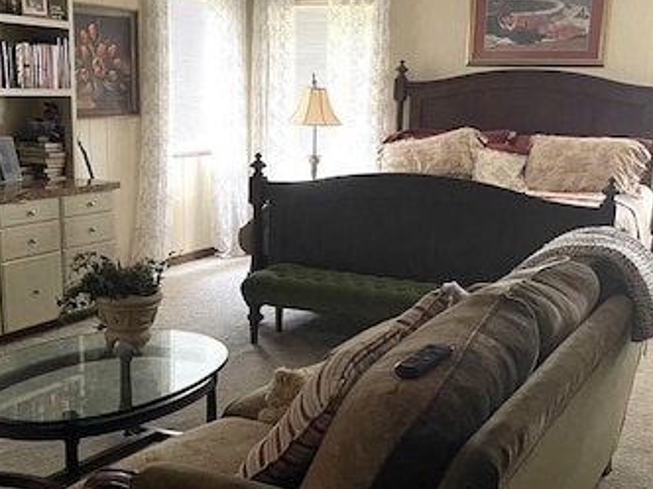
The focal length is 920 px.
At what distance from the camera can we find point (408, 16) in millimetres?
7128

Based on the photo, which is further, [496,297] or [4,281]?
[4,281]

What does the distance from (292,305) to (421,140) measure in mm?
2127

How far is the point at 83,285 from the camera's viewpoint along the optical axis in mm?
3235

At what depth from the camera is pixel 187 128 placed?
23.9ft

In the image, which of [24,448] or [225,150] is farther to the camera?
[225,150]

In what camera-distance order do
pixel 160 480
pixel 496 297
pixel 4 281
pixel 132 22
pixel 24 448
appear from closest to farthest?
pixel 160 480
pixel 496 297
pixel 24 448
pixel 4 281
pixel 132 22

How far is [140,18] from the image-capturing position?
6563mm

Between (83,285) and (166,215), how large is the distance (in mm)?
3542

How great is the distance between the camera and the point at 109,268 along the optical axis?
128 inches

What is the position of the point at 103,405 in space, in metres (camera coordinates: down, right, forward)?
(0.50, -0.69, 2.80)

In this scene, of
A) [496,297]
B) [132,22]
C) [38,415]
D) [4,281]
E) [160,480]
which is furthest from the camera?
[132,22]

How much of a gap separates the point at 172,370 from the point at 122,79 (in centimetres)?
375

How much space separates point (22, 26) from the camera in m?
5.46

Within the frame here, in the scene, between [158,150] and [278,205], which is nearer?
[278,205]

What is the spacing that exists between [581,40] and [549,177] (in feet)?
3.98

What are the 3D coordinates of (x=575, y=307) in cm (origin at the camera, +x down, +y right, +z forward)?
(16, 62, 227)

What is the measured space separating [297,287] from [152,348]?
153cm

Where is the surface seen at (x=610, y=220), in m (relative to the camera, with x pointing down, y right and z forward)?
(-0.11, 1.33, 4.34)

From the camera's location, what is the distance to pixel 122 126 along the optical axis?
21.5 ft

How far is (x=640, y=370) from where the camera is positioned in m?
4.61

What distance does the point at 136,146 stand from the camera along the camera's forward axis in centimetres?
668

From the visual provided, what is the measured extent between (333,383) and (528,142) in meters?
4.88
